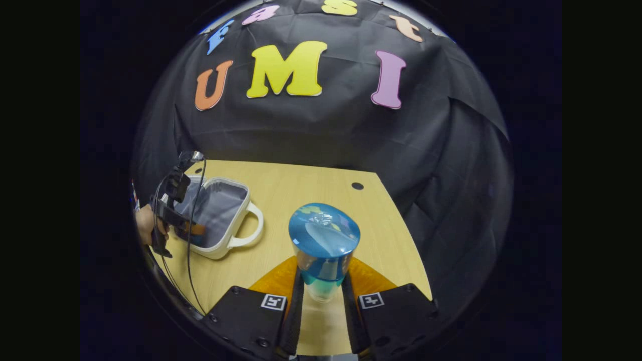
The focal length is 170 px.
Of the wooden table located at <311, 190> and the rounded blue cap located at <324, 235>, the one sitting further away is the wooden table.
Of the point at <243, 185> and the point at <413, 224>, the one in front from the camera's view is the point at <243, 185>.
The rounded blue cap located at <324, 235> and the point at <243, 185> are 46 cm apart.
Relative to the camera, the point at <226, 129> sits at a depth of 66 cm.
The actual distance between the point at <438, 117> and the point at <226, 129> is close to 107 cm.
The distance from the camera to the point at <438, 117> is 58 cm.
